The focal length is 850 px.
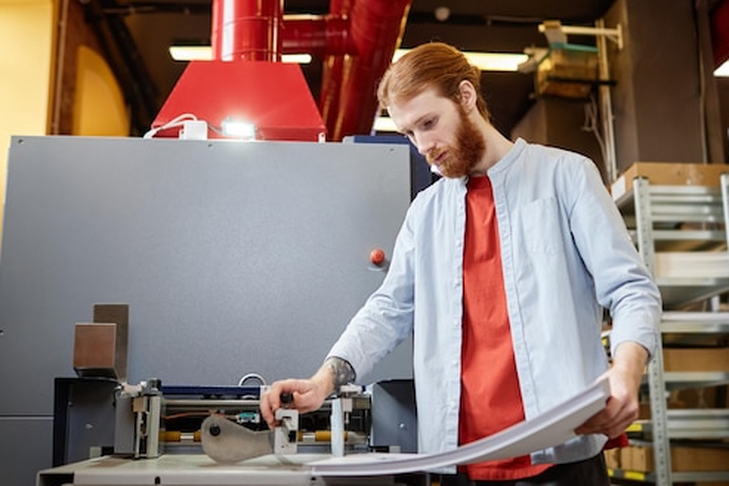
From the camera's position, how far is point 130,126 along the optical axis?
8.15 metres

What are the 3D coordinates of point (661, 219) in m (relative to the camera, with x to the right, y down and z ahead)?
(1.38, -0.11, 3.92)

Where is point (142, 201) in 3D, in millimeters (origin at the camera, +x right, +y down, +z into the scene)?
(-473, -88, 1809)

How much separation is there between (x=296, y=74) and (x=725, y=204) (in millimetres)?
2383

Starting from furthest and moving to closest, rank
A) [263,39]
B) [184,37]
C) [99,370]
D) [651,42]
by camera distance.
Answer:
[184,37] → [651,42] → [263,39] → [99,370]

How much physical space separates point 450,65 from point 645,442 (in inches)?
117

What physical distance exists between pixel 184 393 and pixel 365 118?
12.6ft

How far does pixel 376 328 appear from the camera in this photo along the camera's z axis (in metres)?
1.50

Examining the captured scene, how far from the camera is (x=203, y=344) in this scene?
1.76 m

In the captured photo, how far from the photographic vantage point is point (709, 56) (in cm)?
559

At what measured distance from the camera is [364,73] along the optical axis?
4675mm

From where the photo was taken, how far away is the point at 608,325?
4280mm

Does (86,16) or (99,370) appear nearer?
(99,370)

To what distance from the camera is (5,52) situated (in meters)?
5.08

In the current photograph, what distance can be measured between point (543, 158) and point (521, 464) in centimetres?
50

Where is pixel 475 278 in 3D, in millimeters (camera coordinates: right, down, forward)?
(186, 59, 1420)

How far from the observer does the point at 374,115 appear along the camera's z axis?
5.30m

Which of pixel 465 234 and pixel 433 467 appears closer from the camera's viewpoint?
pixel 433 467

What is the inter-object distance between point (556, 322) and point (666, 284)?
9.00ft

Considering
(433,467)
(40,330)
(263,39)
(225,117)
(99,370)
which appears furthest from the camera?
(263,39)

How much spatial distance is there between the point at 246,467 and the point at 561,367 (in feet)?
1.59

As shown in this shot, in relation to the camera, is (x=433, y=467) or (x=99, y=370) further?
(x=99, y=370)

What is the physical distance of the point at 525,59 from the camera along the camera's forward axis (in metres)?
6.55
